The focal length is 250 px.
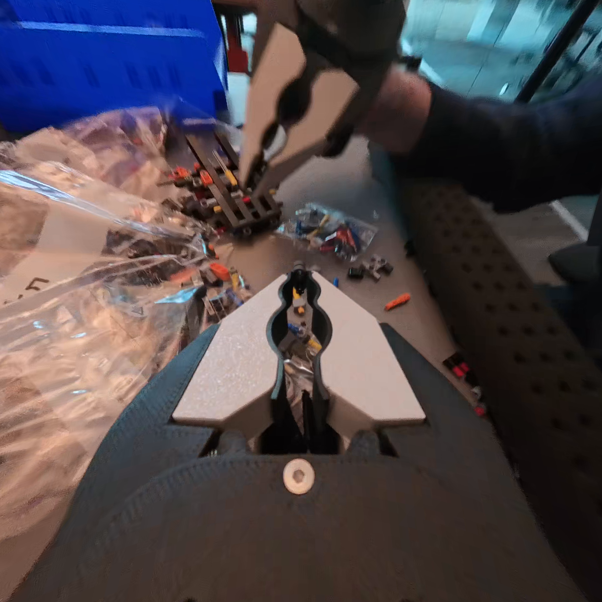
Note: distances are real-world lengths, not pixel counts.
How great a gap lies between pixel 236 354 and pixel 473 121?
14.77 inches

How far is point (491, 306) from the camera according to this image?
8.23 inches

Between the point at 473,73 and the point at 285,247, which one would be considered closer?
the point at 285,247

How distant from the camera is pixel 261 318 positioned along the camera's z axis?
9.7 centimetres

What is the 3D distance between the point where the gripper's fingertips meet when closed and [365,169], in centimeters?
27.0

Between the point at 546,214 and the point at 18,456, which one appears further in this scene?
the point at 546,214

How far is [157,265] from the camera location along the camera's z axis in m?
0.203

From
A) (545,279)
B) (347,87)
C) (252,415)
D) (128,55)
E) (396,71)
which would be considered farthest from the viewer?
(545,279)

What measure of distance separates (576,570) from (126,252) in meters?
0.357

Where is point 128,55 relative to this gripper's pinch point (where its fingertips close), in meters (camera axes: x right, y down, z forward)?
(-0.192, -0.258, 0.129)

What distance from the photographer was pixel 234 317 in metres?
0.098

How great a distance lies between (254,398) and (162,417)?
0.076 feet

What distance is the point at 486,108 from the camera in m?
0.290

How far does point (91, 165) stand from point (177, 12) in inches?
12.75

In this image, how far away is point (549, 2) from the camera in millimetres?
2730

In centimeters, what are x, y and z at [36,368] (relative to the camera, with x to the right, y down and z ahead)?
(-14.4, 3.7, 13.8)

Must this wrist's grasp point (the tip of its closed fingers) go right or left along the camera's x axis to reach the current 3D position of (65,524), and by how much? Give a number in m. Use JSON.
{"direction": "left", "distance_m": 0.043}

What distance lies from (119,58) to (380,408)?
43.1cm

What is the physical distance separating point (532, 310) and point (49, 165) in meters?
0.430

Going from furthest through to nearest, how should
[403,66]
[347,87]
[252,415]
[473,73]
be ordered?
[473,73], [403,66], [347,87], [252,415]

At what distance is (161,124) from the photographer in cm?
27.3

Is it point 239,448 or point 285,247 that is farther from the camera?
point 285,247

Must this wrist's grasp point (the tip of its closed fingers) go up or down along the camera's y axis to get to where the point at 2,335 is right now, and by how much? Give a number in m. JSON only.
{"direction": "down", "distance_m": 0.034}

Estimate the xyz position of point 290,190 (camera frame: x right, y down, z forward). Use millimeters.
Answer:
(-13, -135, 308)

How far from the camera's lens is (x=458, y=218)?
26.9 centimetres

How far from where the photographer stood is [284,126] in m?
0.202

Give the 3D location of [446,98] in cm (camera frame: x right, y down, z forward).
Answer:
(16.2, -22.6, 28.2)
